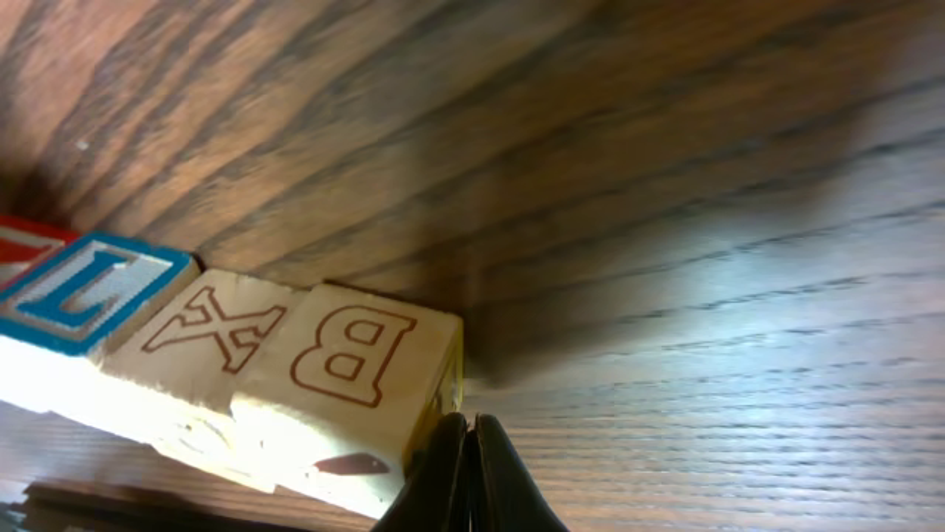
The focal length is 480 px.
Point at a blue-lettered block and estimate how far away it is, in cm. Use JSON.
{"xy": [77, 305], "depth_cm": 9.4}
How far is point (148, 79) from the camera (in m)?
0.077
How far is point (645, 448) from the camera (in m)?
0.101
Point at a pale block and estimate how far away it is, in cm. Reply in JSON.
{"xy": [335, 396], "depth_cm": 7.8}
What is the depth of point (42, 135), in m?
0.095
